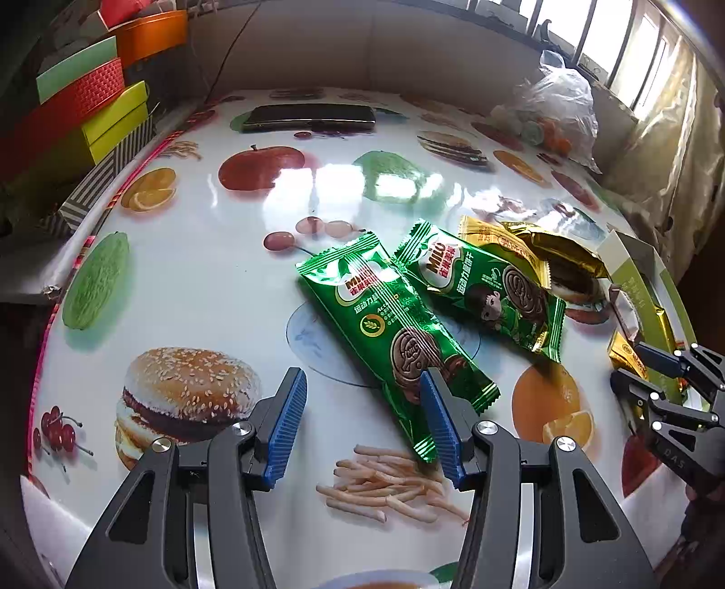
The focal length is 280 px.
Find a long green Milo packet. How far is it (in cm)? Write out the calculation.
Position in the image: (389, 326)
Endpoints: (364, 364), (437, 317)
Apparent span = sqrt((437 - 364)^2 + (364 - 317)^2) = 87 px
Actual span: about 4.4 cm
Depth = focal length * actual span / apparent span = 280 * 4.4 / 87 = 14.2 cm
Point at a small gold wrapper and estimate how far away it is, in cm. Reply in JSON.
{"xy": [487, 235], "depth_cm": 18.1}
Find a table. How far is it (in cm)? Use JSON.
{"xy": [204, 281], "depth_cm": 15.5}
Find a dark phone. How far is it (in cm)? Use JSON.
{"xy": [310, 117], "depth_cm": 27.8}
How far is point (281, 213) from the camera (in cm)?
19.2
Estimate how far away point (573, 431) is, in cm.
12.8
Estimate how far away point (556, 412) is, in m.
0.134
